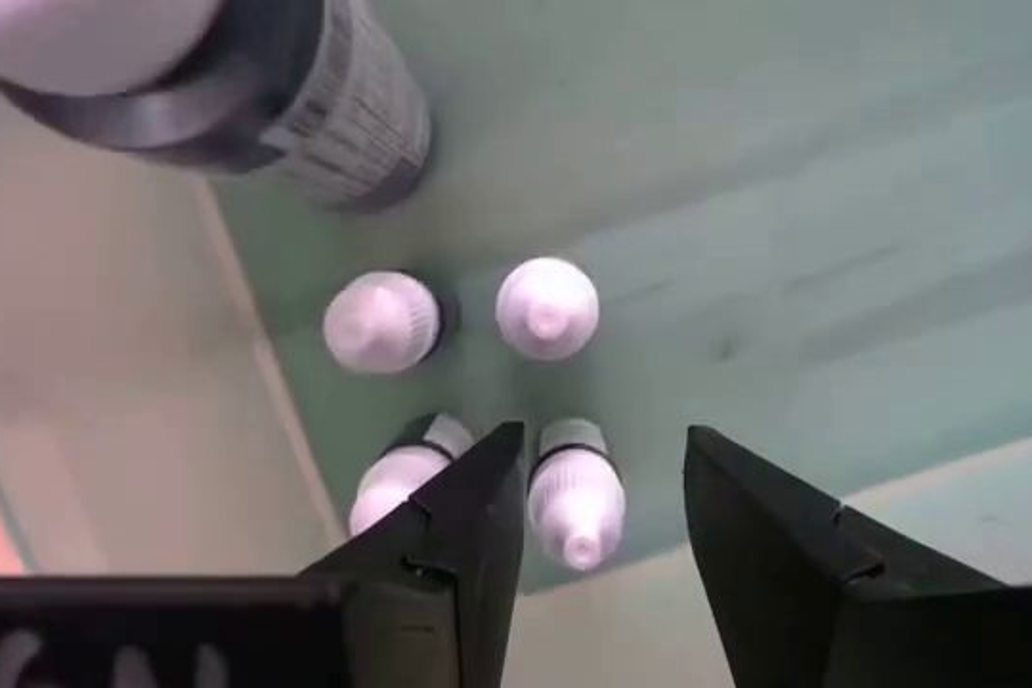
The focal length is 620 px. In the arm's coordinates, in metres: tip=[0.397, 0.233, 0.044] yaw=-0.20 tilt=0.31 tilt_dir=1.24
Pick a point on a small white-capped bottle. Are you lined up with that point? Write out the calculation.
Small white-capped bottle: at (547, 308)
Going straight down, the gripper lands at: (614, 455)
Offset right in the picture ≈ -0.012 m
Offset up in the picture ≈ 0.026 m
Picture right, in the arm's axes = (cos(yaw), sin(yaw)) = (cos(-0.20), sin(-0.20)) = (0.980, -0.199)
Picture up, in the arm's axes = (-sin(yaw), cos(yaw)) = (0.199, 0.980)
Move = offset right * picture right + offset up * picture up = -0.012 * (0.980, -0.199) + 0.026 * (0.199, 0.980) = (-0.007, 0.028) m
New position = tip + move = (0.397, 0.233) + (-0.007, 0.028) = (0.390, 0.261) m
Distance to move = sqrt((-0.007)^2 + 0.028^2) = 0.029 m
Lined up (within 0.02 m)? 0.029 >= 0.02, so no
